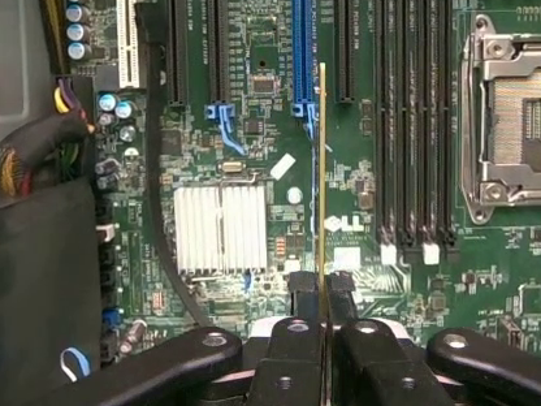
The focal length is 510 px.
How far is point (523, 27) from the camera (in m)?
0.249
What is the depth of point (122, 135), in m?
0.253
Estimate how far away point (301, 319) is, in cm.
11.7
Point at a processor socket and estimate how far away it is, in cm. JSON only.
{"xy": [537, 93], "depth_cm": 24.9}
